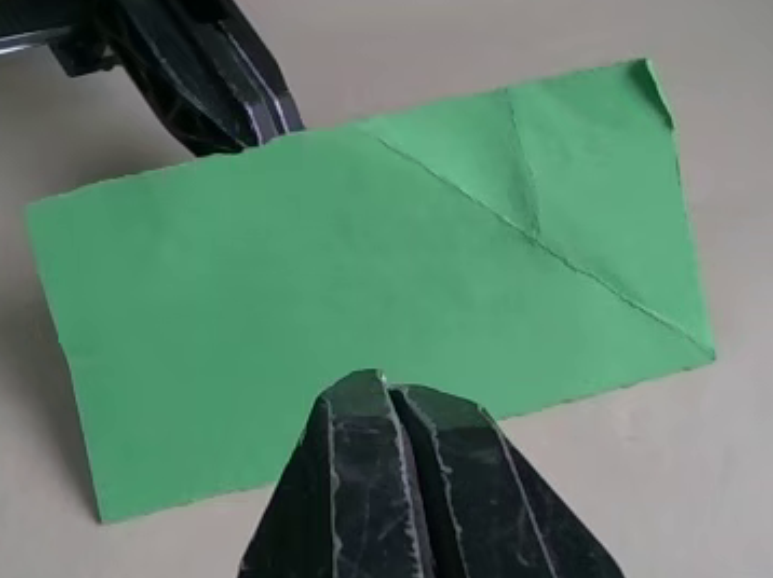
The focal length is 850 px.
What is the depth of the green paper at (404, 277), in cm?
19.7
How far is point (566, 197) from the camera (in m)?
0.195
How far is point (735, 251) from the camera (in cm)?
22.4
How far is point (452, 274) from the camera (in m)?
0.194
